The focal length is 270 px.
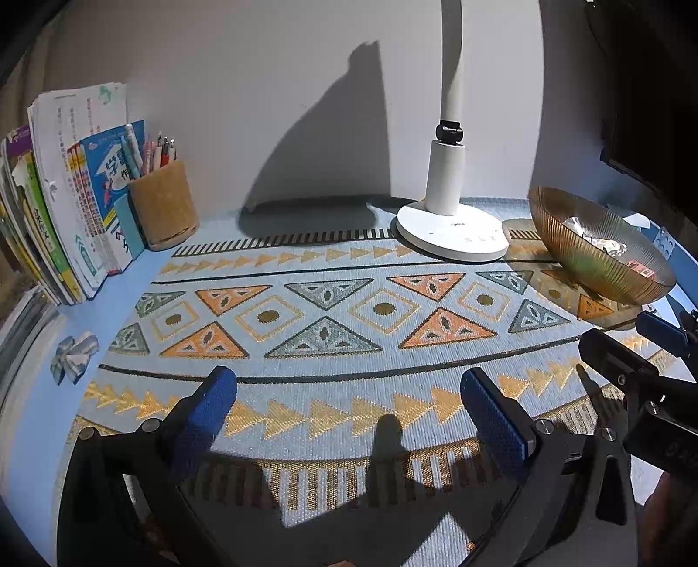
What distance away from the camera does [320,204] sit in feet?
1.318

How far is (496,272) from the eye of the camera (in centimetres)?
26.3

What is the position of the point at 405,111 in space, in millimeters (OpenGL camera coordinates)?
(87, 261, -317)

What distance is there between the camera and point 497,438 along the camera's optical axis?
0.071 meters

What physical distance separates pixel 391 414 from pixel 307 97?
15.21 inches

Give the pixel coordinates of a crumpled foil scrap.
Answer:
(74,351)

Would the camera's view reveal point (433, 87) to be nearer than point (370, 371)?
No

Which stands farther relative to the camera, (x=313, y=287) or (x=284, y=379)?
(x=313, y=287)

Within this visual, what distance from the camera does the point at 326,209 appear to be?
1.291ft

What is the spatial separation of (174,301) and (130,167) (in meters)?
0.246

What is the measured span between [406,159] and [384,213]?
0.305ft

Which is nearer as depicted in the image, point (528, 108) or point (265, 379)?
point (265, 379)

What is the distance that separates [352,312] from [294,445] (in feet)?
0.389

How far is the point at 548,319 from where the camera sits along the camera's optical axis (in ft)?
0.666

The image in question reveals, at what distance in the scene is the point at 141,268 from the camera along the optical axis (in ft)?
0.979

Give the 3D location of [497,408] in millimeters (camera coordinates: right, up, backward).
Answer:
(52, -41, -76)

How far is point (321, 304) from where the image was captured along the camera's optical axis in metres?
0.233

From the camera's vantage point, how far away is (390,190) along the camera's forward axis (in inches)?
15.64
